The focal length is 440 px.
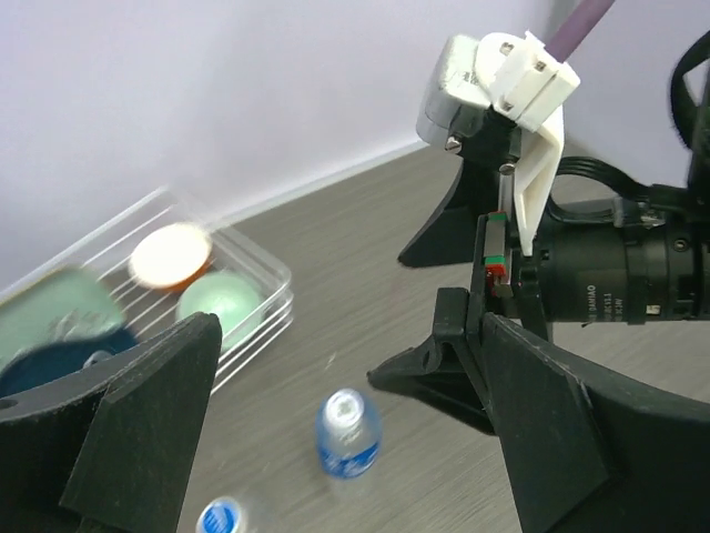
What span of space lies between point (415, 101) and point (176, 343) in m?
0.837

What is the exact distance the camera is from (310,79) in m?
0.714

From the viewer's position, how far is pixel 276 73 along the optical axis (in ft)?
2.225

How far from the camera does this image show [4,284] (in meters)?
0.683

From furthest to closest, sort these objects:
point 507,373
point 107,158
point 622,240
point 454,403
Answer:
point 107,158, point 454,403, point 622,240, point 507,373

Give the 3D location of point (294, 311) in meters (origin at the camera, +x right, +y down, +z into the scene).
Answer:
(-0.094, 0.065, 0.671)

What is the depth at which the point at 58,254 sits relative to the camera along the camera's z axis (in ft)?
2.279

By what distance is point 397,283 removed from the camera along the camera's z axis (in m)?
0.696

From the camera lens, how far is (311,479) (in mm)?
523

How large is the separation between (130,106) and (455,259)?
0.535 metres

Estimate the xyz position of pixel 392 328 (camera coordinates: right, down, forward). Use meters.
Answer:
(0.054, 0.088, 0.648)

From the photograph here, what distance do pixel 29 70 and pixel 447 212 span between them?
0.554 m

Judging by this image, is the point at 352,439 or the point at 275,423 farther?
the point at 275,423

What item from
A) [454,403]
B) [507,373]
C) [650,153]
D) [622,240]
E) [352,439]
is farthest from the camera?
[650,153]

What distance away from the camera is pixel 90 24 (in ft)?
1.703

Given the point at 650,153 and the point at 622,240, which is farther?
the point at 650,153

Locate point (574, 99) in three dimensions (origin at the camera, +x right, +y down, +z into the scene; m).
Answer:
(0.460, -0.358, 0.911)

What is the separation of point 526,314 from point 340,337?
18.33 inches

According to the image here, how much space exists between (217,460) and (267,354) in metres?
0.151

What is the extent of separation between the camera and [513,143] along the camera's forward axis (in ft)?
0.507

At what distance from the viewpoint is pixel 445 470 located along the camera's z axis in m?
0.525

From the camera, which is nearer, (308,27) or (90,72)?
(90,72)

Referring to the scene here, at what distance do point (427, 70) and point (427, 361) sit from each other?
745 millimetres
